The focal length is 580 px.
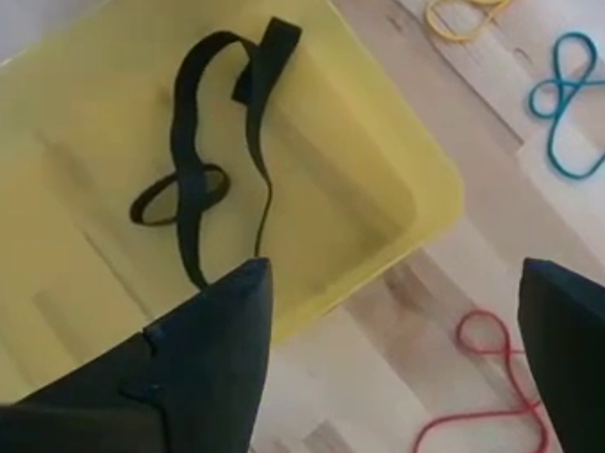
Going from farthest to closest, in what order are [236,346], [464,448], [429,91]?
[429,91] → [464,448] → [236,346]

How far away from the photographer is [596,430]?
0.081 m

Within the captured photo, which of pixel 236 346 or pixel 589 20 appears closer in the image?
pixel 236 346

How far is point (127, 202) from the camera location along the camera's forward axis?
1.110 feet

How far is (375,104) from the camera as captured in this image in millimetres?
338

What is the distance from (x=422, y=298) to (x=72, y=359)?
19.4 cm

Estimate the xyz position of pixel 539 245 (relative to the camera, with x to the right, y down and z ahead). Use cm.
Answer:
(13.8, 1.1, 32.7)

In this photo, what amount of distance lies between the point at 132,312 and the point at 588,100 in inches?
11.52

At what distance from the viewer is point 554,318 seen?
0.303ft

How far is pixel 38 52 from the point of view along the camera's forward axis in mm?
297

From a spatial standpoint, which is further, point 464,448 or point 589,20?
point 589,20

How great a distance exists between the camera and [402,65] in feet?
1.122

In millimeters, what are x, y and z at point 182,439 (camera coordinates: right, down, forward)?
(-12, 22, 63)

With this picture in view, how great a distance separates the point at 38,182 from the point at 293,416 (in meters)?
0.194

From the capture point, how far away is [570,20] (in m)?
0.340

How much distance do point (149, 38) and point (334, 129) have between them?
12.0cm

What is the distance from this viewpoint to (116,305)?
332 mm

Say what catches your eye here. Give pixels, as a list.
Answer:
- black rubber band (186, 140)
